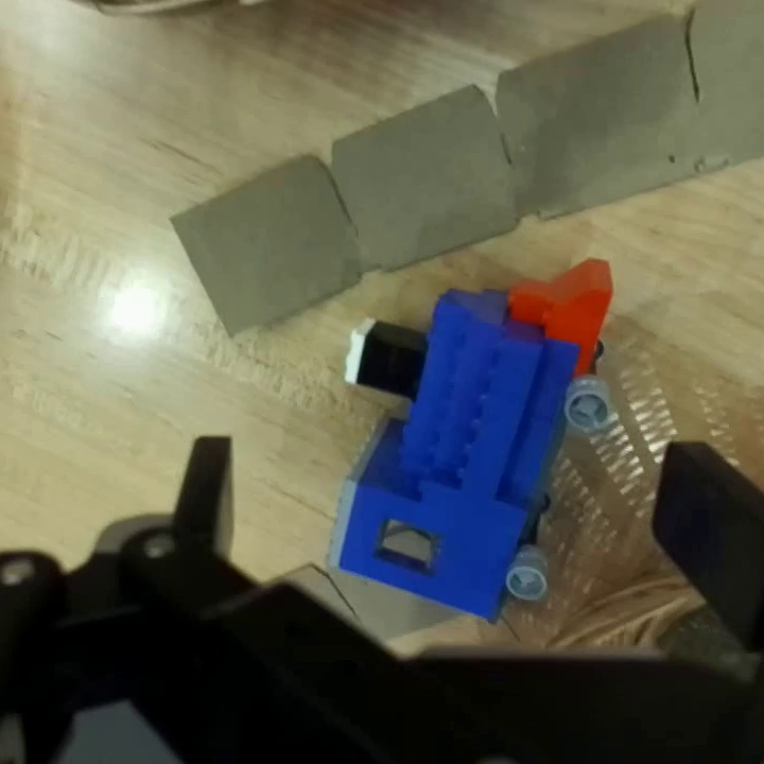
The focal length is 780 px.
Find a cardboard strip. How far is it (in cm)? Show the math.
Pixel: (421, 168)
Endpoints: (346, 205), (504, 154)
Size in the image = √((504 − 346)² + (205 − 154)²) = 166 px
Physical size ≈ 4.9 cm
Depth = focal length × physical size / size in the image = 780 × 4.9 / 166 = 23.0 cm
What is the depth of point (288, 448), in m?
0.288
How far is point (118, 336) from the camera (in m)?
0.288
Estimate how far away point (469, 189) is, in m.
0.234
